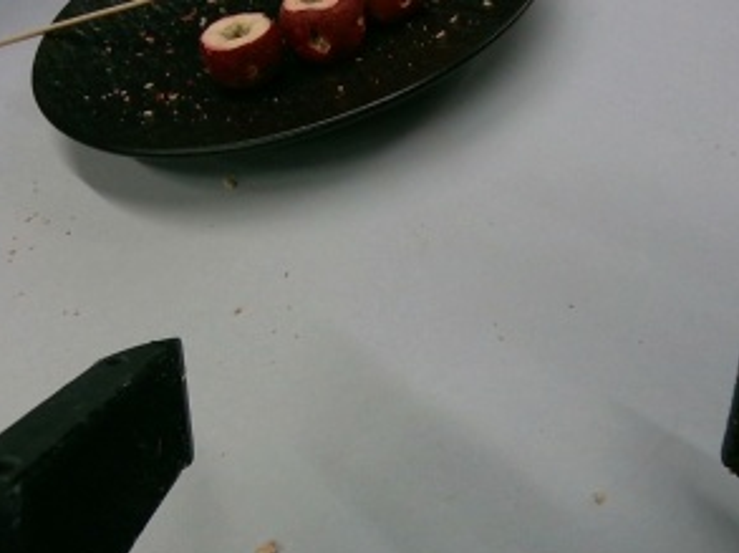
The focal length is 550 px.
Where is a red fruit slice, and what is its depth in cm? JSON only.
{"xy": [240, 39], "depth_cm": 18.6}
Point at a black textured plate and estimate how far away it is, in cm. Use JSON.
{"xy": [129, 97], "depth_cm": 20.3}
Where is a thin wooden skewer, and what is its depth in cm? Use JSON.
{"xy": [13, 39], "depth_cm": 28.0}
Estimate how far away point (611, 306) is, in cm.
13.2
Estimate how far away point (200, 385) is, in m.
0.141
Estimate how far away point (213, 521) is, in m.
0.119
